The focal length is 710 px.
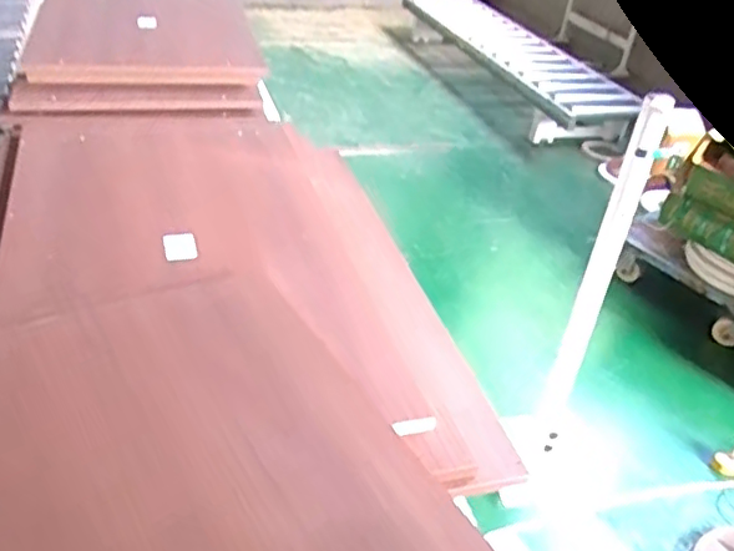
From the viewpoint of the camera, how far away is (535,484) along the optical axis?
2007 millimetres

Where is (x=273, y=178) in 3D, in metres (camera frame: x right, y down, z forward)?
(-0.164, -0.170, 1.240)

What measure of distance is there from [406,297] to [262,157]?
44.3cm

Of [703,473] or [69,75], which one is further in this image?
[703,473]

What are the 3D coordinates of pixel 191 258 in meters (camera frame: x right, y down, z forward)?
(-0.256, -0.025, 1.030)

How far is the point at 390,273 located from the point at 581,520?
3.875 feet

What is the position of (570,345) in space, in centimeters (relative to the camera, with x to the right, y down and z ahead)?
(53.4, 18.5, 185.4)

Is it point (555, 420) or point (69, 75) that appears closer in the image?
point (69, 75)

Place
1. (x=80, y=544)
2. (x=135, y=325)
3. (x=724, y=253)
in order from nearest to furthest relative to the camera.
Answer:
(x=80, y=544), (x=135, y=325), (x=724, y=253)

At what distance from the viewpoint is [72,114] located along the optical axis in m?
1.47

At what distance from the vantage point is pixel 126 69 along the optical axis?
60.18 inches

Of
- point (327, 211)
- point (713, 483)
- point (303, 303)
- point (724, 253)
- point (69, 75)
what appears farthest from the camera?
point (724, 253)

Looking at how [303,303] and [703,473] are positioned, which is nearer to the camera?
[303,303]

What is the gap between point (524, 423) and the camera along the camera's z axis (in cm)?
201.1

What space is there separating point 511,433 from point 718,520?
620 millimetres

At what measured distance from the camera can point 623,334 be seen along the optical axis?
2.79 m

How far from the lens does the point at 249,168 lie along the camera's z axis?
1.29m

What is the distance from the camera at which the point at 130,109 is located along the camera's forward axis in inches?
59.32

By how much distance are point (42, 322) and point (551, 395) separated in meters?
1.46

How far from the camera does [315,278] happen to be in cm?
107.8

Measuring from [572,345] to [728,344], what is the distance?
1.15 m

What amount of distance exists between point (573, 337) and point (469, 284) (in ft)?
3.21

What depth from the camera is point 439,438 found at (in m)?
0.81
